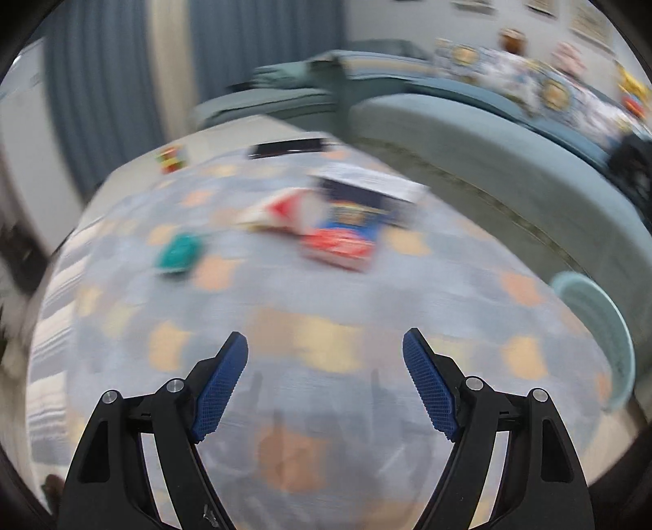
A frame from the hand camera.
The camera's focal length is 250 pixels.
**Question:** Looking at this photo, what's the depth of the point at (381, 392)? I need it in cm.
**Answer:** 16.0 centimetres

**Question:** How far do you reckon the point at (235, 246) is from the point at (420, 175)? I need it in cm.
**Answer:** 91.7 centimetres

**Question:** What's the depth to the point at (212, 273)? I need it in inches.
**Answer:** 9.8 inches

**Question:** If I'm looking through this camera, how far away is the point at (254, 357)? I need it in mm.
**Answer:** 182 millimetres

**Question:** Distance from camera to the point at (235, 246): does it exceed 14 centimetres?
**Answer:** yes

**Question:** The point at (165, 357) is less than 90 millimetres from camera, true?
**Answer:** no

